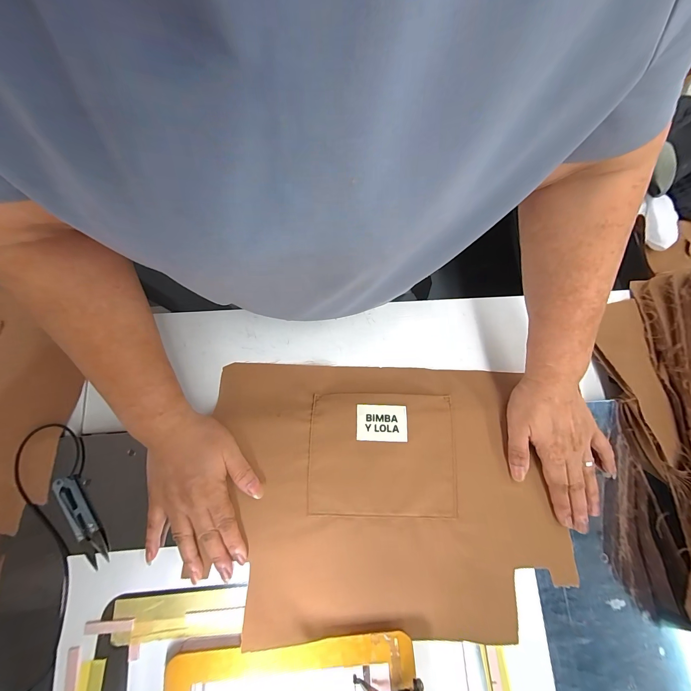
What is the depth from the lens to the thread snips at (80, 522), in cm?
32.5
